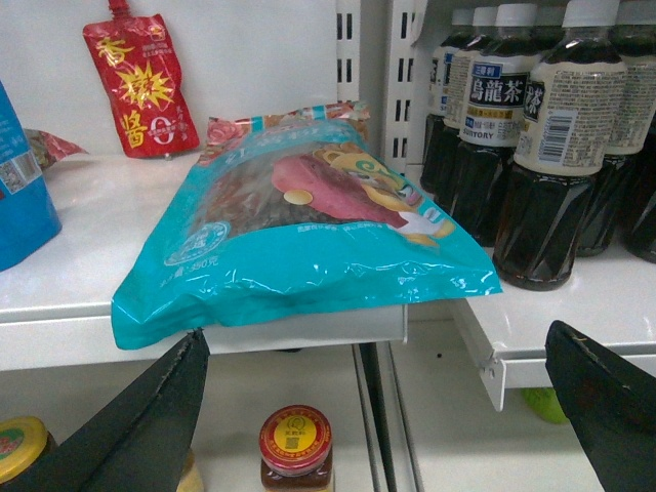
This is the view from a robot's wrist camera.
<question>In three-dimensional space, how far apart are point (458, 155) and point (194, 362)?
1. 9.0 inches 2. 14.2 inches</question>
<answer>2.</answer>
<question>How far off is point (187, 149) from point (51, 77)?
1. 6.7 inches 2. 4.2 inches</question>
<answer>1.</answer>
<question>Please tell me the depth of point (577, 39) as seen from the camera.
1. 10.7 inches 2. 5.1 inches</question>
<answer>1.</answer>
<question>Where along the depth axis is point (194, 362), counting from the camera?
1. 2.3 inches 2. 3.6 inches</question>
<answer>2.</answer>
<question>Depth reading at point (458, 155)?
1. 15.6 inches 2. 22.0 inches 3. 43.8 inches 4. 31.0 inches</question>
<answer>1.</answer>
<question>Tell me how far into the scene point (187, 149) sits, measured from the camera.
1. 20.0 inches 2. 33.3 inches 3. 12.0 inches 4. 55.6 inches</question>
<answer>1.</answer>
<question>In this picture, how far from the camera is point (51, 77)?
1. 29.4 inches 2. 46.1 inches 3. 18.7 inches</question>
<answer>3.</answer>
